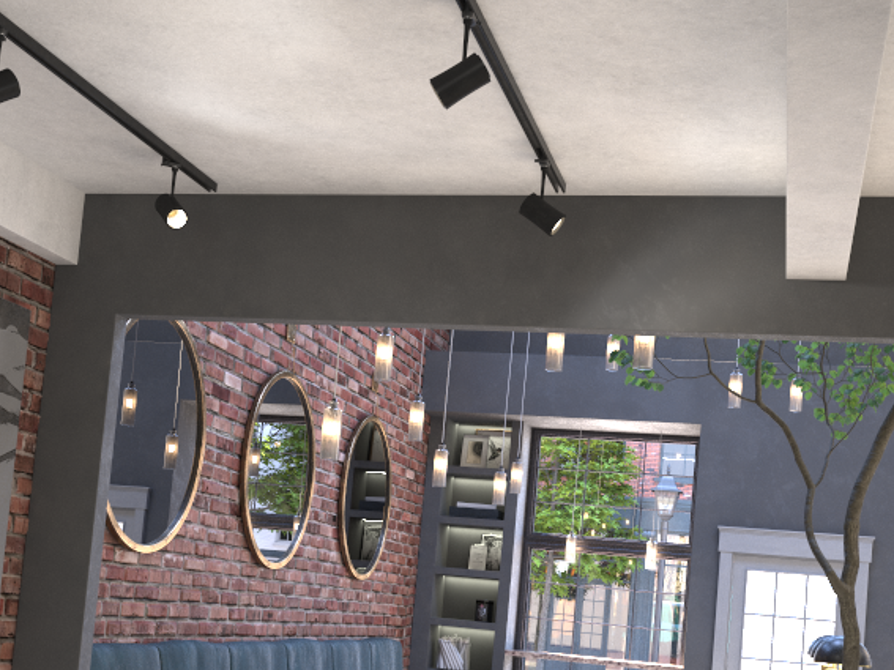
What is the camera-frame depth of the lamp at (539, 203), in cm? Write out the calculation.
Opposite edges: (546, 164), (523, 216)
Physical size across the line of sight: about 19.5 cm
Size in the image = sqrt((546 - 523)^2 + (216 - 164)^2) = 57 px
Focal length: about 1400 px
Depth = focal length * physical size / size in the image = 1400 * 19.5 / 57 = 478.9 cm
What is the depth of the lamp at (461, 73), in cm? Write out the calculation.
Opposite edges: (471, 11), (433, 90)
Physical size across the line of sight: about 22.5 cm
Size in the image = sqrt((471 - 433)^2 + (90 - 11)^2) = 88 px
Depth = focal length * physical size / size in the image = 1400 * 22.5 / 88 = 358.0 cm
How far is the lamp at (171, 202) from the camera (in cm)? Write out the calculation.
Opposite edges: (169, 167), (181, 228)
Physical size across the line of sight: about 22.9 cm
Size in the image = sqrt((181 - 169)^2 + (228 - 167)^2) = 62 px
Depth = focal length * physical size / size in the image = 1400 * 22.9 / 62 = 517.1 cm
